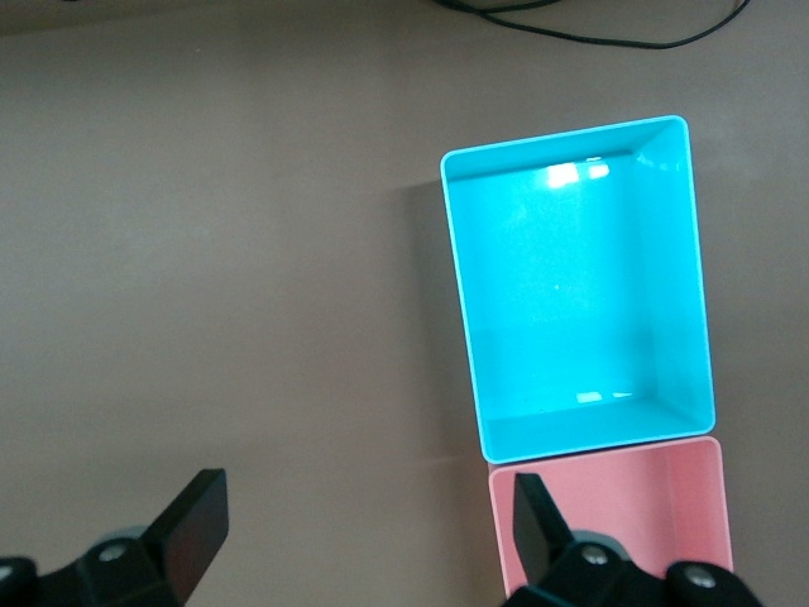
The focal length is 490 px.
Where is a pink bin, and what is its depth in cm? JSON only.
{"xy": [652, 496], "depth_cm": 60.0}
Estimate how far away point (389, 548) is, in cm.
61.8
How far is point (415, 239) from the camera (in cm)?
58.1
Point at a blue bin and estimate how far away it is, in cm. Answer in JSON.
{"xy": [574, 224], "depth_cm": 57.4}
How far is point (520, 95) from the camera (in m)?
0.562
